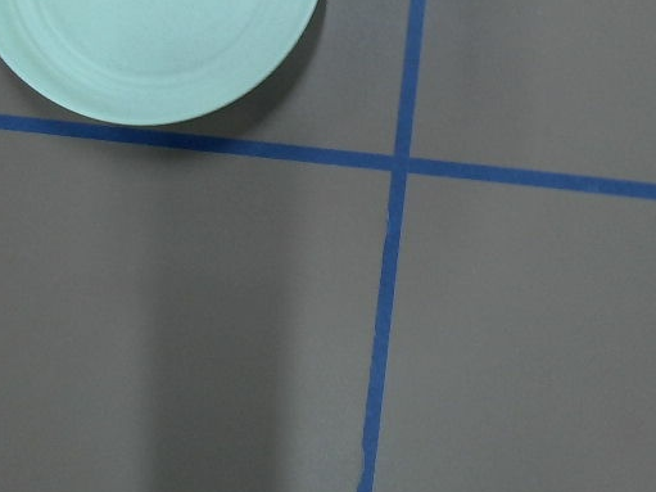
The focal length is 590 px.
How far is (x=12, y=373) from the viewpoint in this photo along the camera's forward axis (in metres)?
0.397

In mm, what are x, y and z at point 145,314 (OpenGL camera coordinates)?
(-121, -45, -393)

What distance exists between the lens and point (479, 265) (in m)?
0.385

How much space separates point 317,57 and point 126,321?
21.6 cm

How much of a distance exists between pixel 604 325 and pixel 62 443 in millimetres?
365

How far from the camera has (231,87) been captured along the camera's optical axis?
364mm

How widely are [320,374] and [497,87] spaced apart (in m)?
0.219

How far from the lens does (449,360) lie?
38.8 centimetres

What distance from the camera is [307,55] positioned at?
1.261 feet

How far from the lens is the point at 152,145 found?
1.279ft

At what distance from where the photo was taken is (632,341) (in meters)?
0.384

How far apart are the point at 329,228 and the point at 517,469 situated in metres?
0.198

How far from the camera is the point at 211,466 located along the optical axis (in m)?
0.394

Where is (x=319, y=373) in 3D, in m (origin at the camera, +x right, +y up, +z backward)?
(-0.006, -0.083, -0.390)

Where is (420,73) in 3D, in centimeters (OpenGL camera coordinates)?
(6.0, 11.2, -38.3)

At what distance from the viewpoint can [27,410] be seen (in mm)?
397

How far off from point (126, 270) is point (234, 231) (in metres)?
0.077

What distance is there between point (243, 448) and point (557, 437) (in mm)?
204
